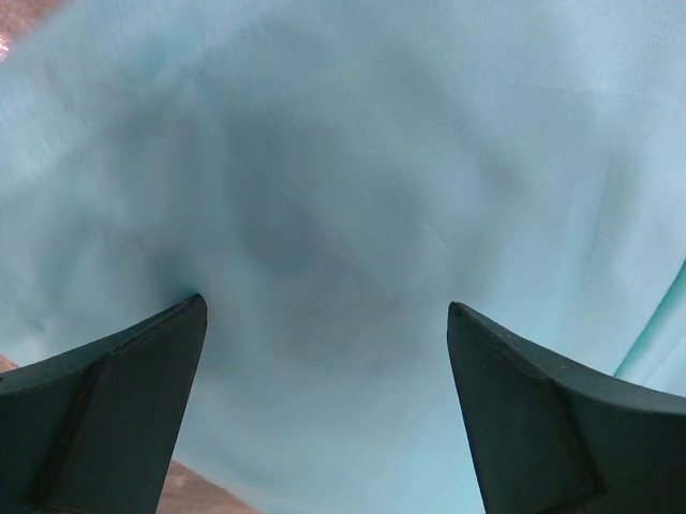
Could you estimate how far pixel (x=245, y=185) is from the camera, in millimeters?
I'd estimate 137 millimeters.
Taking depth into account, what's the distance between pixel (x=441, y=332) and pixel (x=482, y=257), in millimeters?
Straight line: 40 millimeters.
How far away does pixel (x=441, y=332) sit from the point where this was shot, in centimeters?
It's 19.3 centimeters away.
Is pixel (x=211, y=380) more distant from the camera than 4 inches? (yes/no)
Yes
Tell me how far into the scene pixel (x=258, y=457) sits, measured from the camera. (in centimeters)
20.3 centimeters or so.
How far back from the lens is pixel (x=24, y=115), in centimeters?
About 11.2 centimeters from the camera.
